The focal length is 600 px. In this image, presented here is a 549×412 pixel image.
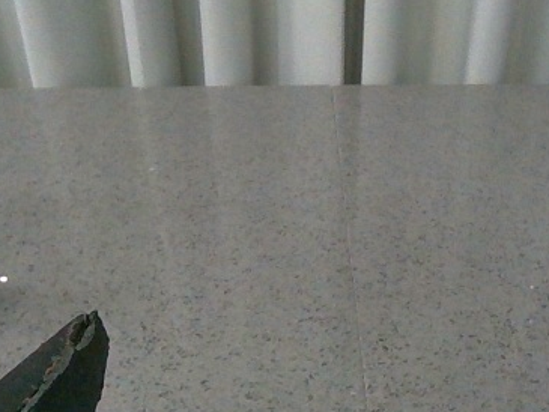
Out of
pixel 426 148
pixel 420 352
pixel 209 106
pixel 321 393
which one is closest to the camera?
pixel 321 393

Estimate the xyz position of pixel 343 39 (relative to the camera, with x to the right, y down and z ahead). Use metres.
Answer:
(0.076, -0.183, 0.654)

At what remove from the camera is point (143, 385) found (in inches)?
11.71

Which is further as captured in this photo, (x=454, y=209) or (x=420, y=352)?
(x=454, y=209)

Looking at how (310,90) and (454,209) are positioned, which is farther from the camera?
(310,90)

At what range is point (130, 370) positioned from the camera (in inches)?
12.06

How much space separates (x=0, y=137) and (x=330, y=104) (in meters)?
0.316

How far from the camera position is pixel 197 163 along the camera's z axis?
50.3cm

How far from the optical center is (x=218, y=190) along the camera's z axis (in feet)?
1.514

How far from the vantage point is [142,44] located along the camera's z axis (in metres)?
0.657

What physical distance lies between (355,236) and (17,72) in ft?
1.673

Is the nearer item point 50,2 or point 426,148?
point 426,148

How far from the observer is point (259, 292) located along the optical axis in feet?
1.174

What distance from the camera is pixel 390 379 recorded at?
298 mm

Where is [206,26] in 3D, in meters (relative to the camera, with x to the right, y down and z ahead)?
(-0.074, -0.197, 0.652)

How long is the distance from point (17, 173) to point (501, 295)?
0.381 meters

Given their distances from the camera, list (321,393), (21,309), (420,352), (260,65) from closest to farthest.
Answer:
(321,393)
(420,352)
(21,309)
(260,65)

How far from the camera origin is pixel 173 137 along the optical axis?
0.548 meters

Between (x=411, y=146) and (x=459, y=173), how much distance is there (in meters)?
0.059

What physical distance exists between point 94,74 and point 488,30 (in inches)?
17.74

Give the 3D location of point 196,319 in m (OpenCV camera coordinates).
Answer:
(-0.044, 0.064, 0.338)

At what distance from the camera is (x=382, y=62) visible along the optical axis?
662 mm

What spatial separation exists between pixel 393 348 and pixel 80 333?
0.249 m
